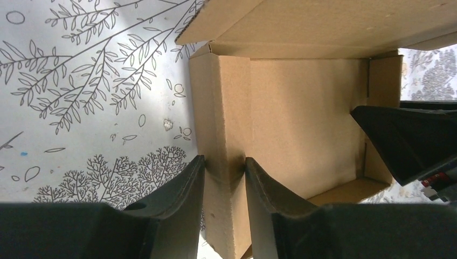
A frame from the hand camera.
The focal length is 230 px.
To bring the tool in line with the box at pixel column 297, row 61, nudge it right.
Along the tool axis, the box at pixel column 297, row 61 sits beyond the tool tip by 3.3 in.
